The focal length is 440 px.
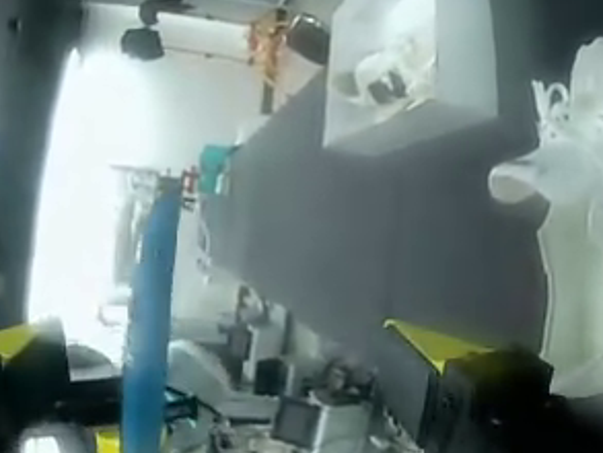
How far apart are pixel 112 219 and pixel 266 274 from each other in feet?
2.19

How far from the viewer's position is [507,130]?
0.48 meters

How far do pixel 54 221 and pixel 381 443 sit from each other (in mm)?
3736

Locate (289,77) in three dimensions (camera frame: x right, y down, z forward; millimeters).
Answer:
(-102, -1492, 4195)

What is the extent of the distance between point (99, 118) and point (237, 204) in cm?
279.1

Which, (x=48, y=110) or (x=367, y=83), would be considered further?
(x=48, y=110)

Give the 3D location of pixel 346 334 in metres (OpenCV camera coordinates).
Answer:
(0.094, 0.217, 0.853)

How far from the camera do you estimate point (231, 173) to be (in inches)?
102.49

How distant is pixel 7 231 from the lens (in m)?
3.81

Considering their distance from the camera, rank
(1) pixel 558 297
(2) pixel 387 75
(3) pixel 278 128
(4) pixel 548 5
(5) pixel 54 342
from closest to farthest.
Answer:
(5) pixel 54 342 → (1) pixel 558 297 → (4) pixel 548 5 → (2) pixel 387 75 → (3) pixel 278 128

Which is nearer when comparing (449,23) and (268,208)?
(449,23)

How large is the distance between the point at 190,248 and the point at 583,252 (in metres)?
4.22

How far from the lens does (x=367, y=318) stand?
0.78 metres

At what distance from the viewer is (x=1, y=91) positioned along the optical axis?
3.51 m

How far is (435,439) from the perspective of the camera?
84mm

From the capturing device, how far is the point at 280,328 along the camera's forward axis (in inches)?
142.67

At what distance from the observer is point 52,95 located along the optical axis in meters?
3.94

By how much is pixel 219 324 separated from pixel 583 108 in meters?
4.06

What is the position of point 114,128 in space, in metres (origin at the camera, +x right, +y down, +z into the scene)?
(-1.971, -1.013, 4.204)

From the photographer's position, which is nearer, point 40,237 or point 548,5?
point 548,5

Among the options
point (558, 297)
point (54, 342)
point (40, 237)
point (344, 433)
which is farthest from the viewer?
point (40, 237)

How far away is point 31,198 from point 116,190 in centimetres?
302.9

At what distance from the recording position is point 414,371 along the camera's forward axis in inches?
3.66
